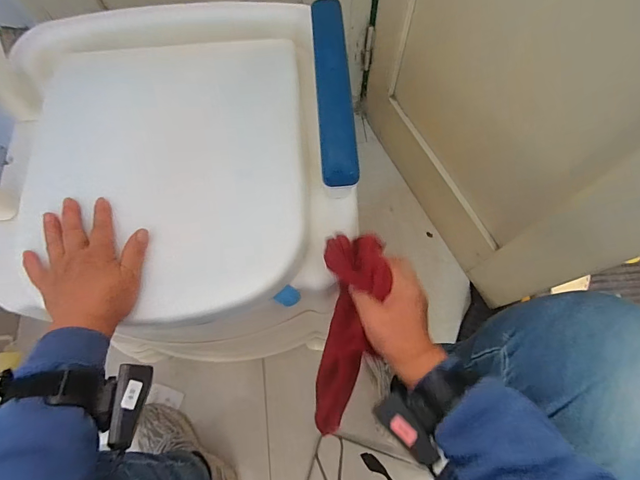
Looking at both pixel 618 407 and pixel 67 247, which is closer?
pixel 618 407

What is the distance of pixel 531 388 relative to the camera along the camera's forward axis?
377 millimetres

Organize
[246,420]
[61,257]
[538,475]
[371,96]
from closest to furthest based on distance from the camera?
[538,475] → [61,257] → [246,420] → [371,96]

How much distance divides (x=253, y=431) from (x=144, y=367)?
47.7 cm

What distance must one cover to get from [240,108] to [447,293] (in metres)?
0.581

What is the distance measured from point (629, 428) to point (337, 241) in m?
0.323

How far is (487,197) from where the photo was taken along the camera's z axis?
0.637m

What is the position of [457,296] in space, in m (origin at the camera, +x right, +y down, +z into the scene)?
(0.310, 0.126, 0.808)

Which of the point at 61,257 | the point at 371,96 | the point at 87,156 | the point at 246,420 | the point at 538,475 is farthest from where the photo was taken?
the point at 371,96

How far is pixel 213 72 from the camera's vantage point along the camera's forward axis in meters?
0.555

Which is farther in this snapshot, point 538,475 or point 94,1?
point 94,1

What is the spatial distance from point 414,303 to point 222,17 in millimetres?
510

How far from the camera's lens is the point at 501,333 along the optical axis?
1.428 ft

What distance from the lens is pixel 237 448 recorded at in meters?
0.743

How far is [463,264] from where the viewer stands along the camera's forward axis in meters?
0.815

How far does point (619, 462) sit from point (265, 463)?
1.990 feet

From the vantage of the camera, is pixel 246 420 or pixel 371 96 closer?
pixel 246 420

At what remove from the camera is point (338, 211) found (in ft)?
1.552

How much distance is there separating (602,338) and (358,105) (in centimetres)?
77.1

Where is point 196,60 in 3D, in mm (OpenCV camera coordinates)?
(-188, -276, 551)

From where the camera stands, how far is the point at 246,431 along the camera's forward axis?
0.751m

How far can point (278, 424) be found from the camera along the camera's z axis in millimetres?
748

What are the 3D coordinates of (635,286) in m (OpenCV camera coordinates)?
(0.720, 0.105, 0.816)
